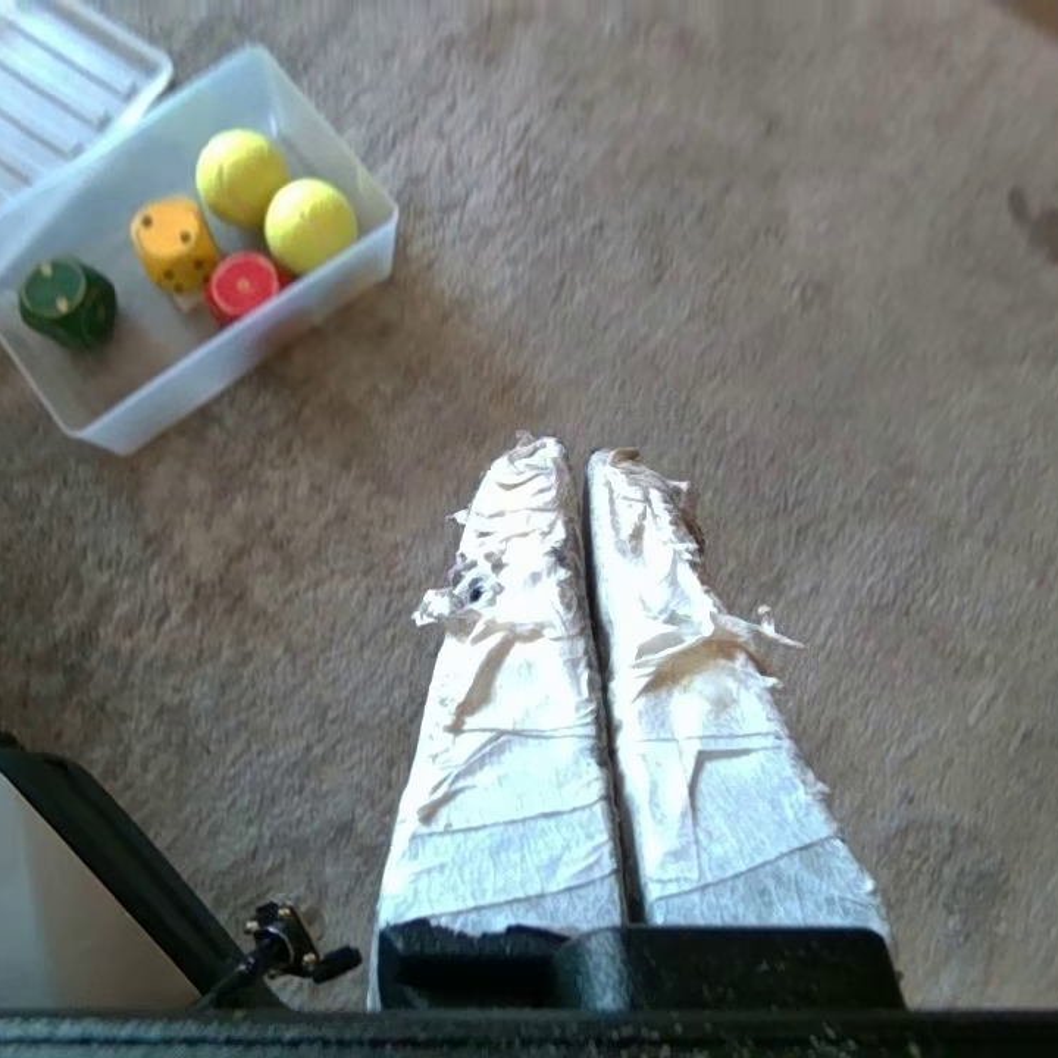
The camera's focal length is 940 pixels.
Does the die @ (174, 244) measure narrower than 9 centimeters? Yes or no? yes
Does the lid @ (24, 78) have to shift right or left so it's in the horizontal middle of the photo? right
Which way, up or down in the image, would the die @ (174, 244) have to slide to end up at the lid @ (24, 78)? up
